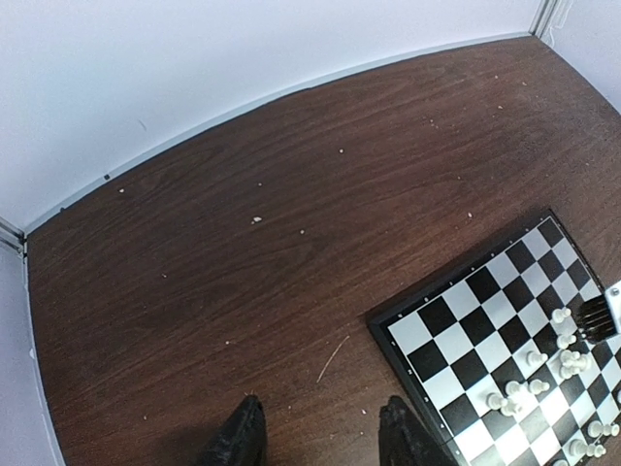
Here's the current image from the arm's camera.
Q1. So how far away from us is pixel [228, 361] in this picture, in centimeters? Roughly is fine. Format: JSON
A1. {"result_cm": 31}

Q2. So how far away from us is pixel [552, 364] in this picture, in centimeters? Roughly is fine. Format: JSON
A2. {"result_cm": 27}

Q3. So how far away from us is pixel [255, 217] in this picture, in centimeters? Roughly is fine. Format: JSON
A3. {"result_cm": 37}

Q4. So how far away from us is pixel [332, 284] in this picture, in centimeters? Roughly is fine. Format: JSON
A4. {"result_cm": 34}

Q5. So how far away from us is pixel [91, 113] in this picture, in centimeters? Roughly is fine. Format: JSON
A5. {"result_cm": 33}

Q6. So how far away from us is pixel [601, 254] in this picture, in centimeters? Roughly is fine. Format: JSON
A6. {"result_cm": 33}

